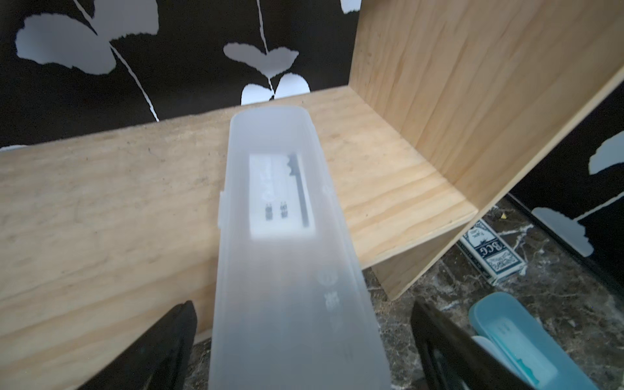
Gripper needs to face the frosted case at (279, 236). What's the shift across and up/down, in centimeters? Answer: I'd say 1.7 cm left and 0.2 cm up.
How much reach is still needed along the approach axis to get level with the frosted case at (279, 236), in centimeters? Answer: The frosted case at (279, 236) is 4.7 cm ahead.
